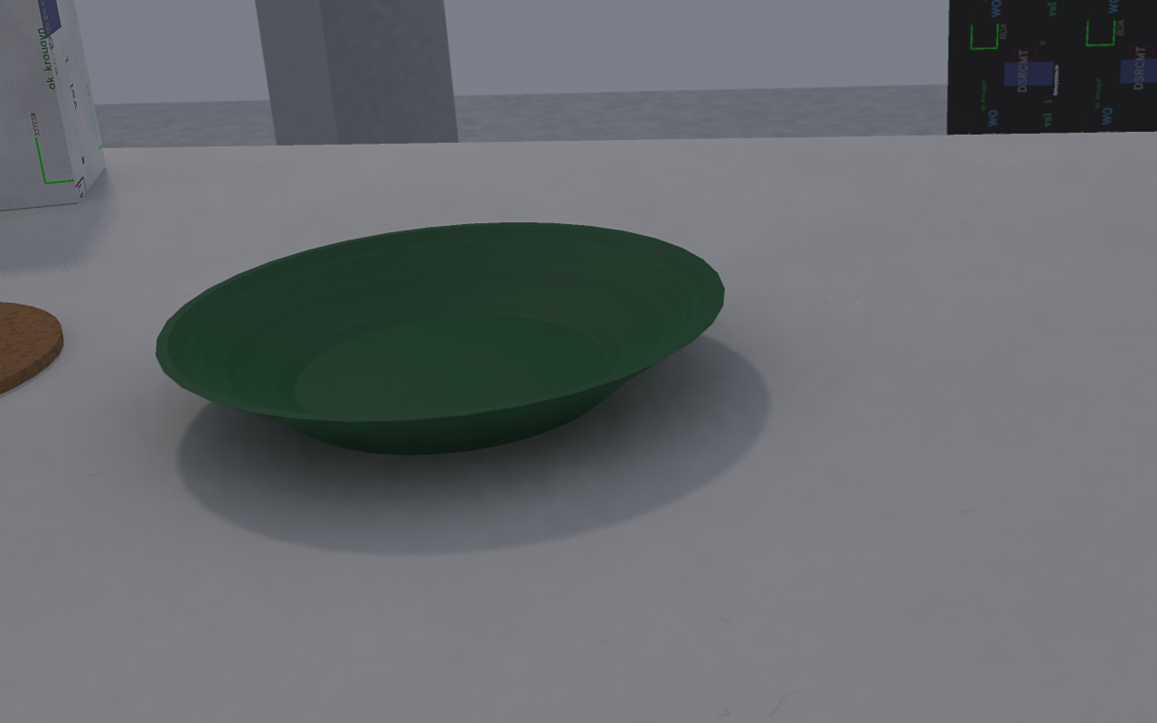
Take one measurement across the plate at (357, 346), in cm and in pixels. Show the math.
True span ≈ 14.5 cm
Endpoints: (160, 365), (717, 314)
Span in the image = √((717 - 160)² + (365 - 314)²) = 559 px
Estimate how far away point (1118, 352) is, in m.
0.41
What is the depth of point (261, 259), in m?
0.55
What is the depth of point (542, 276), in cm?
46.9
